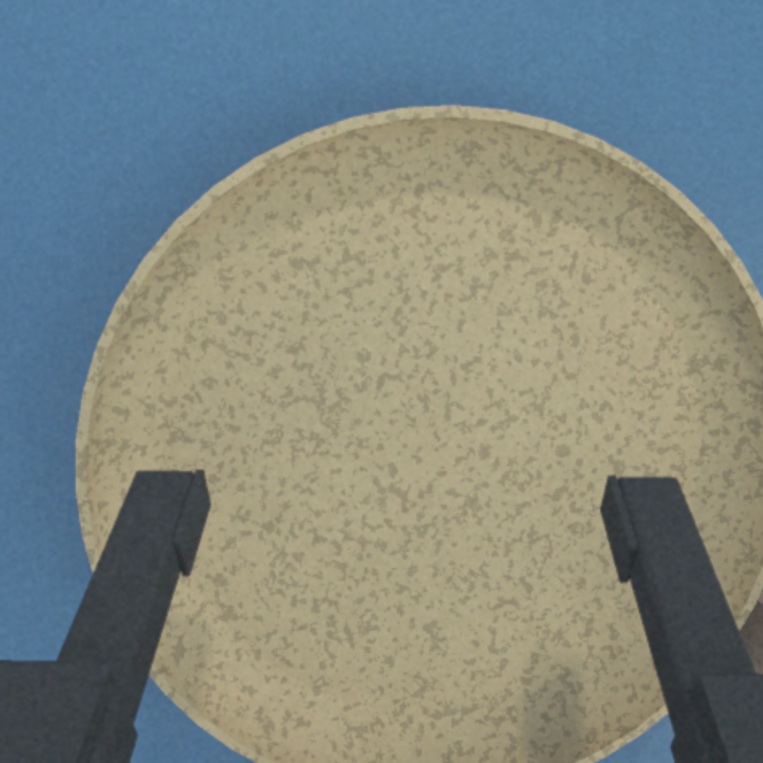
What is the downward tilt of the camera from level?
~79°
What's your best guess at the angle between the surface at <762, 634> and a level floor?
~90°
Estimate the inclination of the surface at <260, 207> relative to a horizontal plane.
~36°
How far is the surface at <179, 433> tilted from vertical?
~90°
